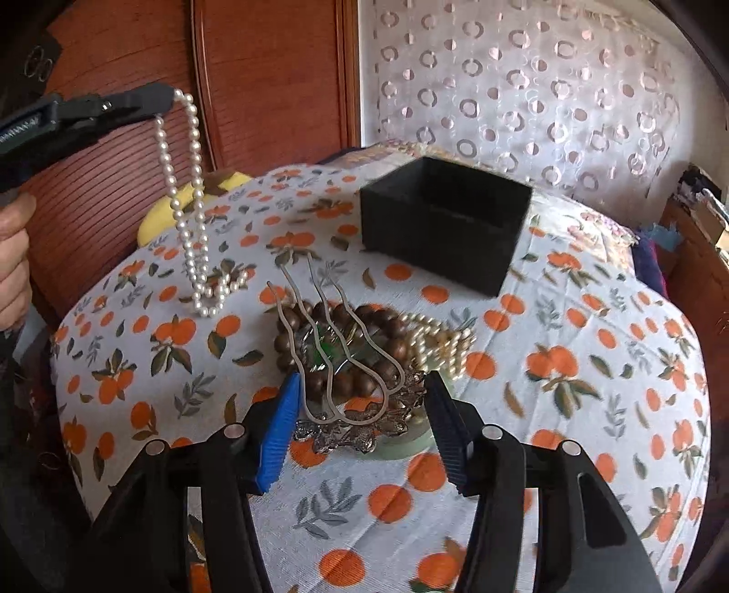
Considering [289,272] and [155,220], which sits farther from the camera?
[155,220]

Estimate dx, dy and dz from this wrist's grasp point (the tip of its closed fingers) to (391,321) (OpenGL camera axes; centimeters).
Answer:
(1.6, 2.8, -3.5)

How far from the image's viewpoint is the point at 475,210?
0.905 ft

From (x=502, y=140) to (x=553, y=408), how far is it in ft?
6.777

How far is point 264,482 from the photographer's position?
6.4 cm

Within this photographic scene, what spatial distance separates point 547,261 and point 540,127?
188.0 centimetres

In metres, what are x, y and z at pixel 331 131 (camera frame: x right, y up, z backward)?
(-0.149, 0.826, -1.127)

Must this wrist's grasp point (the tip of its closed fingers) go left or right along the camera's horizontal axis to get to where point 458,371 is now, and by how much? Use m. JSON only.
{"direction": "right", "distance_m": 0.054}

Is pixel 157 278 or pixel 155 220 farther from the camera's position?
pixel 155 220

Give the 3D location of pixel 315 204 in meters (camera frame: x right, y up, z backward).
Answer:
(-0.058, 0.123, -0.318)

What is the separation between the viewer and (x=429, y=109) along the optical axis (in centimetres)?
167.3

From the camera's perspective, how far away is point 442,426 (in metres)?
0.089

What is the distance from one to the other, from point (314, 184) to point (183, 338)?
27.6cm

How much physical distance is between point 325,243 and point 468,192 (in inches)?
6.39

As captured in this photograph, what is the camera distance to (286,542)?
9.6 centimetres

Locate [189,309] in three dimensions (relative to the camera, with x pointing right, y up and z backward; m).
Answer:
(-0.147, -0.001, -0.205)

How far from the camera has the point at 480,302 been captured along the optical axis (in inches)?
7.85

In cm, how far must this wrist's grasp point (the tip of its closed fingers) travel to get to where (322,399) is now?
2.9

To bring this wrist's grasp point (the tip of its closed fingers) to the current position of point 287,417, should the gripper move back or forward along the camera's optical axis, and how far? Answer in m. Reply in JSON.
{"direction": "back", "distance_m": 0.036}

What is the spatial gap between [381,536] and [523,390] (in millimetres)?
117

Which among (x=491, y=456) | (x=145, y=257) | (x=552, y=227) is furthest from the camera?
(x=552, y=227)

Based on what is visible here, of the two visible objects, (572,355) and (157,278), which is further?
(157,278)

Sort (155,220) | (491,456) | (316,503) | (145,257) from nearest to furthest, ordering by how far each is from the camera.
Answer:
(491,456)
(316,503)
(145,257)
(155,220)

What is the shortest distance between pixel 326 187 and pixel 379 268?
0.189 m

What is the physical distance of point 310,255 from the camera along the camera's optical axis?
0.246m

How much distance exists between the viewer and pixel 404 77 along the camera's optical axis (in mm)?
1568

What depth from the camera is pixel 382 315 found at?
17.0 cm
